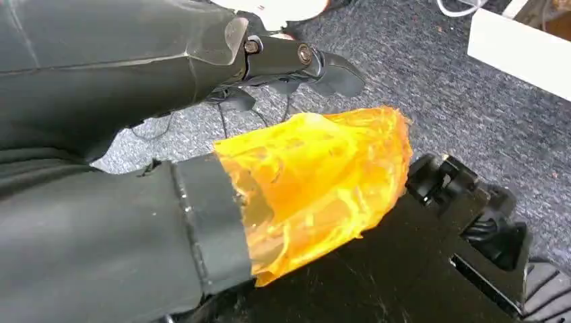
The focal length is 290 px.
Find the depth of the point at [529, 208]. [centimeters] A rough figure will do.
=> 47cm
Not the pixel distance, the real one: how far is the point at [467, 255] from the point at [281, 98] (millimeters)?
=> 609mm
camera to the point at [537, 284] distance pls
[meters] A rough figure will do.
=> 0.45m
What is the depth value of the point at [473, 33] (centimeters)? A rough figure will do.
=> 45cm
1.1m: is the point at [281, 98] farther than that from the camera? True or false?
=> false
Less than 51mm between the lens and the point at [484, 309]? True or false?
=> false
